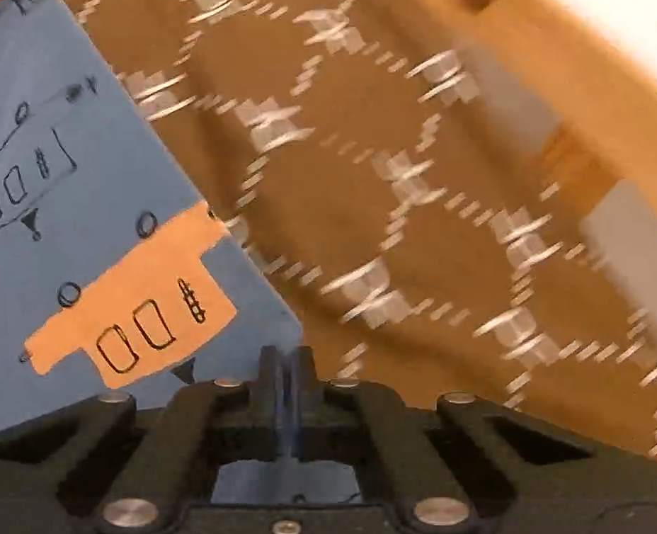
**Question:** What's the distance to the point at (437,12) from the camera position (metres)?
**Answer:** 0.311

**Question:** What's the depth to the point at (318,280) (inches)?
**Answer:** 10.2

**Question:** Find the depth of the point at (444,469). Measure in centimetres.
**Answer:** 6.8

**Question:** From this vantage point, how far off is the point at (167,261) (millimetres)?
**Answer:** 168

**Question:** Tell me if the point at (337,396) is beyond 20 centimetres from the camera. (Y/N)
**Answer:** N

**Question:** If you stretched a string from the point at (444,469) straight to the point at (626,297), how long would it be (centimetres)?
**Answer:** 26.4

